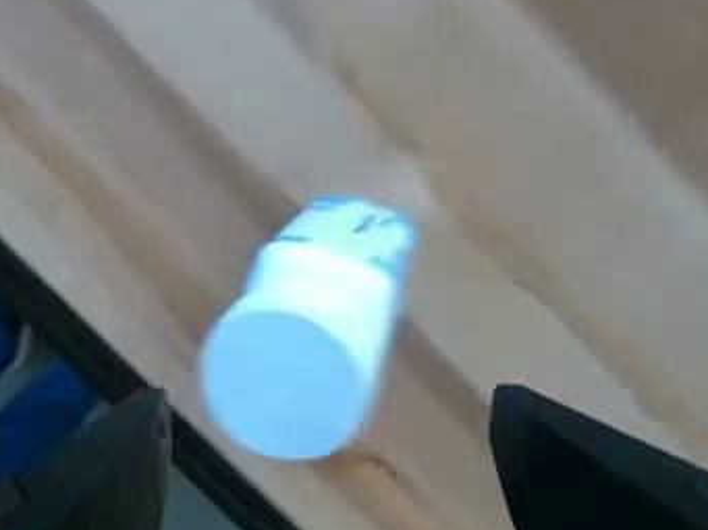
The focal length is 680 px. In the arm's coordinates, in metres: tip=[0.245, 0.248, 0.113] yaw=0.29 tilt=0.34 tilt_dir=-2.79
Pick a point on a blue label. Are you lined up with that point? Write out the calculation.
Blue label: at (351, 229)
Going straight down, the gripper lands at: (438, 225)
Error right in the image ~ -0.020 m
Error up in the image ~ 0.006 m
Image right, in the arm's axes = (cos(yaw), sin(yaw)) = (cos(0.29), sin(0.29)) = (0.958, 0.286)
Image up, in the arm's axes = (-sin(yaw), cos(yaw)) = (-0.286, 0.958)
Move = error right * image right + error up * image up = -0.020 * (0.958, 0.286) + 0.006 * (-0.286, 0.958) = (-0.021, 0.000) m
New position = tip + move = (0.245, 0.248) + (-0.021, 0.000) = (0.224, 0.248) m
Length of the move = sqrt((-0.021)**2 + 0.000**2) = 0.021 m
Lined up (within 0.02 m)? 0.021 >= 0.02, so no
